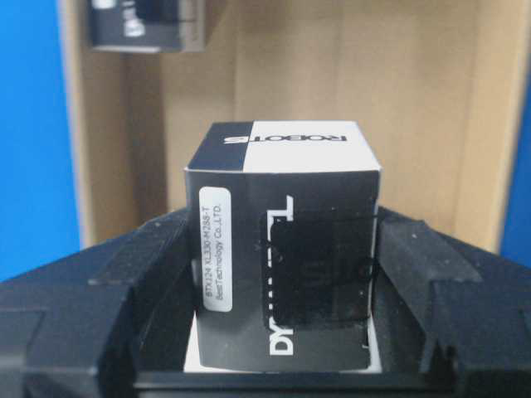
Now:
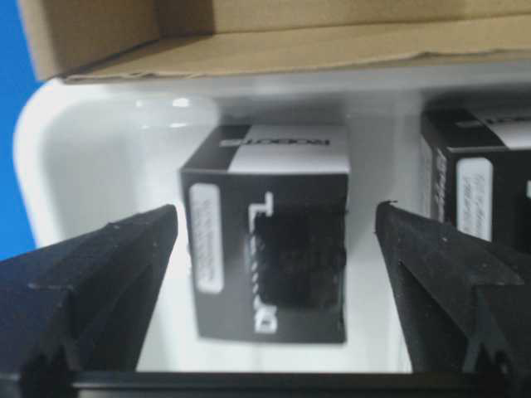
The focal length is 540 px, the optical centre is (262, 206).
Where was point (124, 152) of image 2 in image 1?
hidden
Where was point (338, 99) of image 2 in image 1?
hidden
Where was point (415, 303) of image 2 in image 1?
on the gripper
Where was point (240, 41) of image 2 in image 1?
hidden
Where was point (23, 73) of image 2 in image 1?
hidden
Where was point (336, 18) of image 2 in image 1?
hidden
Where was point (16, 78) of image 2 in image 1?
hidden
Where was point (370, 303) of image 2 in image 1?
out of view
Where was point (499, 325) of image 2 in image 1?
on the gripper
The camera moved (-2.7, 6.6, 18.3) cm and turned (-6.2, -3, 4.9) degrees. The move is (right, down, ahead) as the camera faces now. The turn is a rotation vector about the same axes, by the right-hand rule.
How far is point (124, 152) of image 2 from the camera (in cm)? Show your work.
In image 1: hidden, so can't triangulate
Depth by eye ≈ 20.1 cm
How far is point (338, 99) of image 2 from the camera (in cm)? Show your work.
In image 1: hidden, so can't triangulate
Depth by eye ≈ 18.3 cm
